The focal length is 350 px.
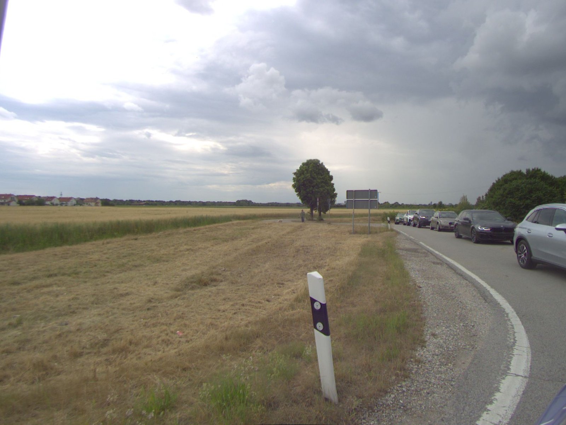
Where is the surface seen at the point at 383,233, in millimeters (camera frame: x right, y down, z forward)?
(6073, 1221, 20998)

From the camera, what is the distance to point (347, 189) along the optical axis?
24.0 meters

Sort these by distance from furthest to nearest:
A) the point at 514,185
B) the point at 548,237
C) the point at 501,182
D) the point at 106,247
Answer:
the point at 501,182
the point at 514,185
the point at 106,247
the point at 548,237

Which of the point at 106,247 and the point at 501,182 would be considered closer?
the point at 106,247

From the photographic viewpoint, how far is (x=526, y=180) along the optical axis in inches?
1750

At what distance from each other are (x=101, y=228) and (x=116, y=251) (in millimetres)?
7185

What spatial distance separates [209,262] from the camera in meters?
10.4

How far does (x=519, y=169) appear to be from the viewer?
175ft

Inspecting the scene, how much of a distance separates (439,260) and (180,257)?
328 inches

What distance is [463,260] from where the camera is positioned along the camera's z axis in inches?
402

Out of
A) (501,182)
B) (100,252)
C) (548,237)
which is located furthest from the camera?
(501,182)

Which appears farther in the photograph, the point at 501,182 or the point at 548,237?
the point at 501,182

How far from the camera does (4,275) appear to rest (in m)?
8.35

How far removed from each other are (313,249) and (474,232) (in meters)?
7.80

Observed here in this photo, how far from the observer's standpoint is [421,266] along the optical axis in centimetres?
933

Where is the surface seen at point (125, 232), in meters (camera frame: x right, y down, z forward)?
(-9.26, 1.10, 21.00)

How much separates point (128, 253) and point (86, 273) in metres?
3.70

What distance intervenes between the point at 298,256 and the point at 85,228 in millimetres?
12115

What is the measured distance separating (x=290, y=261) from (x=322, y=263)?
99 cm

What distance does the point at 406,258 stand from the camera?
35.6 feet

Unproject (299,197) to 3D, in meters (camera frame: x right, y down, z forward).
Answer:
(2.32, -2.04, 48.87)

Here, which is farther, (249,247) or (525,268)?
(249,247)

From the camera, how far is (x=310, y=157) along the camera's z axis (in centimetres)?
4834
